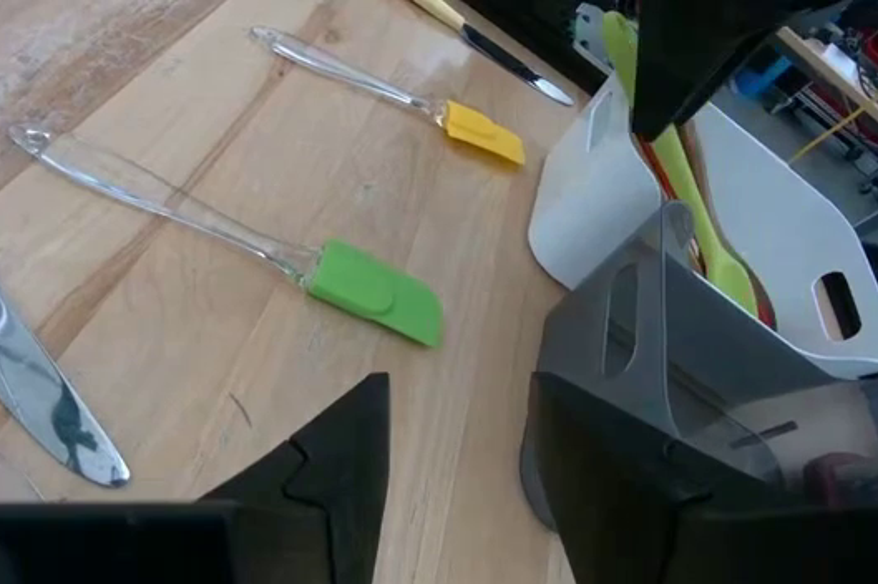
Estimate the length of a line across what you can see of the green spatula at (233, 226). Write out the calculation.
Real span ≈ 17.9 cm
Endpoints: (14, 128), (443, 320)
Apparent span = √((443 − 14)² + (320 − 128)²) = 470 px
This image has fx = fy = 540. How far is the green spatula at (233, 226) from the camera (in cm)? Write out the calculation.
Distance from the camera = focal length × real span ÷ apparent span = 540 × 17.9 ÷ 470 = 20.6 cm
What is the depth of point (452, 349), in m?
0.240
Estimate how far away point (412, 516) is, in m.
0.192
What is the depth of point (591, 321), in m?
0.231
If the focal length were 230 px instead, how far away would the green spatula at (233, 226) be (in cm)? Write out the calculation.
Distance from the camera = focal length × real span ÷ apparent span = 230 × 17.9 ÷ 470 = 8.8 cm
